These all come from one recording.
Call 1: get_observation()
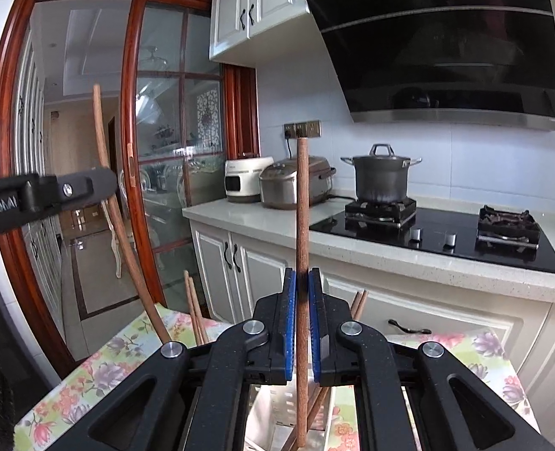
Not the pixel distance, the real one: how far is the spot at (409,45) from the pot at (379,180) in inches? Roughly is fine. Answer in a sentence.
The Euclidean distance from the spot at (409,45) to the pot at (379,180) measures 20 inches.
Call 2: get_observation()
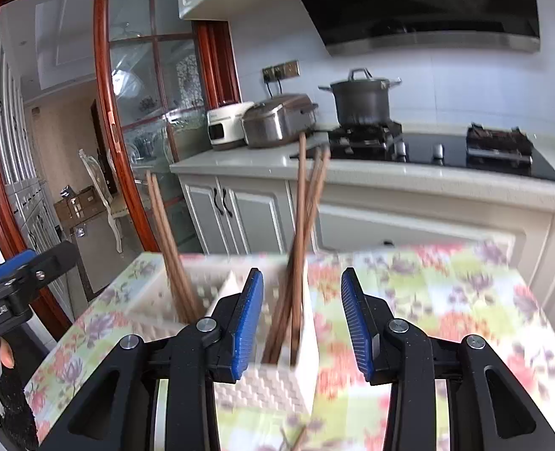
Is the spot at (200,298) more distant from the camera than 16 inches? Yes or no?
no
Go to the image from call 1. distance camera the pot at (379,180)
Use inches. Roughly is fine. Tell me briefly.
The depth of the pot at (379,180) is 31 inches.
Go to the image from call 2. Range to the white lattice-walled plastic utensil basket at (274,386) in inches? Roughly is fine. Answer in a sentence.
The distance between the lens and the white lattice-walled plastic utensil basket at (274,386) is 7 inches.
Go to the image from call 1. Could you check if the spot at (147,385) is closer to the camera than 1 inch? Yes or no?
no
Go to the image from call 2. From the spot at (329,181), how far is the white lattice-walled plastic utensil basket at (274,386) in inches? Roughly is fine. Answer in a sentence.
The spot at (329,181) and the white lattice-walled plastic utensil basket at (274,386) sit about 22 inches from each other.
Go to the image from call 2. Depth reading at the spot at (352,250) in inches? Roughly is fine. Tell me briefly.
The depth at the spot at (352,250) is 30 inches.
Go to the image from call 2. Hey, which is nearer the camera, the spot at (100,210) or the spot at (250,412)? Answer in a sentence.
Measured from the camera, the closer of the spot at (100,210) and the spot at (250,412) is the spot at (250,412).
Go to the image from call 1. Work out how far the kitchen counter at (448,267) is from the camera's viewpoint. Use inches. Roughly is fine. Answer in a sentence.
Looking through the camera, the kitchen counter at (448,267) is about 19 inches away.
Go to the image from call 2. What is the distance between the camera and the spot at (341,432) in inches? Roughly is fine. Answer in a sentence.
The range from the camera to the spot at (341,432) is 8 inches.
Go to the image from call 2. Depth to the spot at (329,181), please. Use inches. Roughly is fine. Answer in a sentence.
The z-distance from the camera to the spot at (329,181) is 26 inches.
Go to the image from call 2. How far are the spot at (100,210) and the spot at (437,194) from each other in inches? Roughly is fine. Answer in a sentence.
The real-world distance between the spot at (100,210) and the spot at (437,194) is approximately 201 inches.
